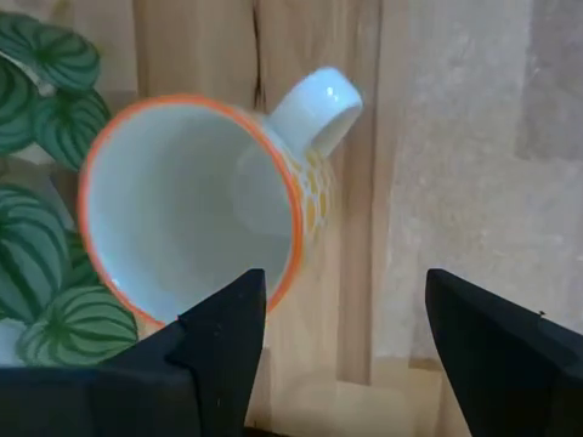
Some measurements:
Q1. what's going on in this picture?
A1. a robot gripper's dark fingers are near an empty mug, with striped green leaves on the left and a wood-look and stone-look surface behind.

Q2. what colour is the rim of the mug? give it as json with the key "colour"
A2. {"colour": "orange"}

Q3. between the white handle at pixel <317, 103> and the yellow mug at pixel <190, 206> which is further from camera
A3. The yellow mug

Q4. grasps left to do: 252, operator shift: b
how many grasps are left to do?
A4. there are 252 grasps left to do.

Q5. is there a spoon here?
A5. no, there isn't

